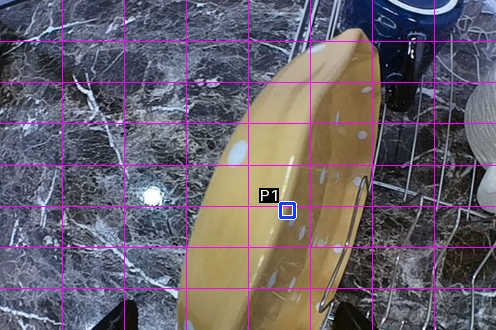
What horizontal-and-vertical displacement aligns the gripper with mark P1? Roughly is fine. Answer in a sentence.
In the plane perpendicular to the gripper's axis, the tool must move to align with mark P1 by 0.01 m to the right and 0.06 m up.
